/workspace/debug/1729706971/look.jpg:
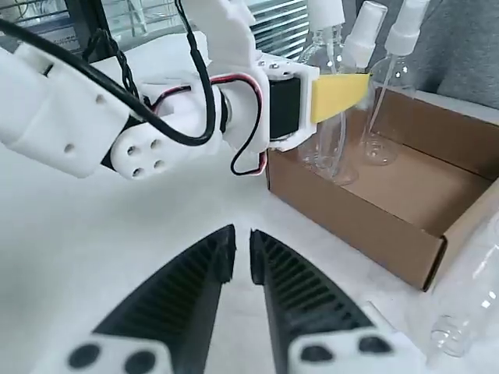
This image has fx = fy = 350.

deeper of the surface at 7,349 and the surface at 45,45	surface at 7,349
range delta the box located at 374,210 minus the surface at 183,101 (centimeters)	7
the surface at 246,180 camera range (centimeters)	34
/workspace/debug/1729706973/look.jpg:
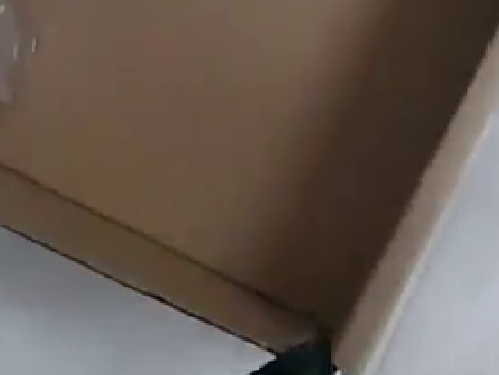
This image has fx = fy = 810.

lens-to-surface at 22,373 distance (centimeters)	18
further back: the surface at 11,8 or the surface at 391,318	surface at 11,8
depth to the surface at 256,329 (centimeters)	14
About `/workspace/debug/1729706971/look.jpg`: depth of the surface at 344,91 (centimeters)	21
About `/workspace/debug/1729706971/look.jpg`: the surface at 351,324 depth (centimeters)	8
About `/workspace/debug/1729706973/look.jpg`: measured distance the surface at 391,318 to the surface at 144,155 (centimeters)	6
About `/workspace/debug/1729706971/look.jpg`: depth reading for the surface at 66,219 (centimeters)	30
